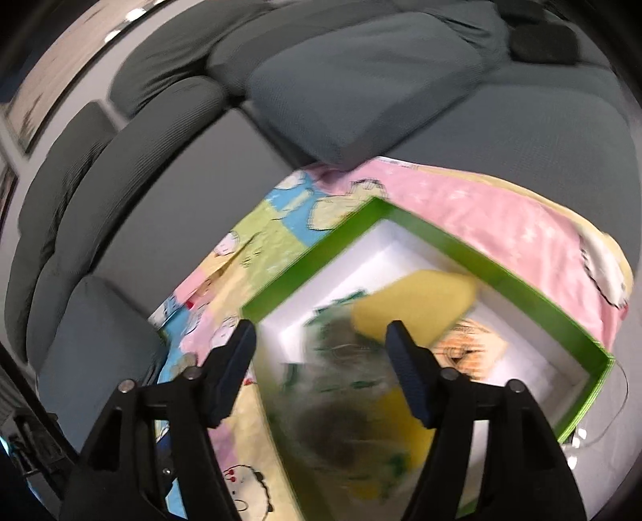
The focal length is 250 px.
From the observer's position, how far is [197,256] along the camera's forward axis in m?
0.58

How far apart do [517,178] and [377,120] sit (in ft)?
0.95

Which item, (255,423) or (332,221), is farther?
(332,221)

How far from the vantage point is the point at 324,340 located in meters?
0.22

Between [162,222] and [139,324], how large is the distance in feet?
0.89

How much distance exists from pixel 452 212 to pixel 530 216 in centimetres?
10.6

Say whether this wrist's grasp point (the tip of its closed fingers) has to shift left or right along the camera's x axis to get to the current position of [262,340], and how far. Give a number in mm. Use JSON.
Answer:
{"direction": "left", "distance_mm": 66}

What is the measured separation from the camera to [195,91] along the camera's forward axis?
44.0 centimetres

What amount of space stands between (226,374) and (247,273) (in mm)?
415

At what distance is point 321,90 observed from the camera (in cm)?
40.2

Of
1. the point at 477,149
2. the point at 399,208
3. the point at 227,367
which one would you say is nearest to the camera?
the point at 227,367

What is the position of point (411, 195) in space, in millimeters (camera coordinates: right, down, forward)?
(135, -100, 348)

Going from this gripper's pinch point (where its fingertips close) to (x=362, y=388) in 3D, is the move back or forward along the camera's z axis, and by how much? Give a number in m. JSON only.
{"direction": "forward", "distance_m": 0.035}

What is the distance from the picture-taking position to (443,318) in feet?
0.50

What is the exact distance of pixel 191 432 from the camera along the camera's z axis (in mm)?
48

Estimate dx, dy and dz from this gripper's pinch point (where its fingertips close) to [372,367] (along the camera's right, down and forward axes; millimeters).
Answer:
(36, 43, 41)

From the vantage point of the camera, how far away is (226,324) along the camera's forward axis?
0.40m

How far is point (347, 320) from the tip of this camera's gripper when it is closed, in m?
0.09

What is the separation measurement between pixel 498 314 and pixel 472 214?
0.468 ft

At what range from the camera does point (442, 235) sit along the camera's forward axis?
0.18m

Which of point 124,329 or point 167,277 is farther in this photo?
point 167,277

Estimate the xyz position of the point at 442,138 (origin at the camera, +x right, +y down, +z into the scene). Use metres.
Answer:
(0.240, -0.247, 0.407)

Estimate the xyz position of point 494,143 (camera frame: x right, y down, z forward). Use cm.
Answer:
(30.0, -20.7, 31.6)

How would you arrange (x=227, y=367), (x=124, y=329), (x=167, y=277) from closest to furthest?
(x=227, y=367) → (x=124, y=329) → (x=167, y=277)

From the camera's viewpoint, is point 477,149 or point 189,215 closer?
point 477,149

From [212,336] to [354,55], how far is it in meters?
0.66

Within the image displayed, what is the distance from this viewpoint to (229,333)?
372mm
